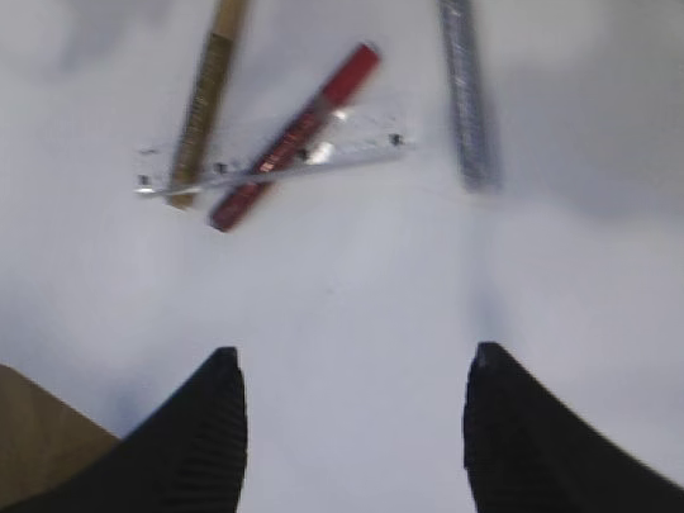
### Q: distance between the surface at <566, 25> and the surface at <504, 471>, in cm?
Somewhere around 25 cm.

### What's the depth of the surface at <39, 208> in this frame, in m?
The camera is 0.40 m from the surface at <39, 208>.

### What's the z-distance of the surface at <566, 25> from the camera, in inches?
It's 11 in away.

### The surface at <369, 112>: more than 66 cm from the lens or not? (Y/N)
N.

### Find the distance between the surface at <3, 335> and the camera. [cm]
Roughly 42 cm.

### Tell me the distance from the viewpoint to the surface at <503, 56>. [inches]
I'd estimate 12 in.

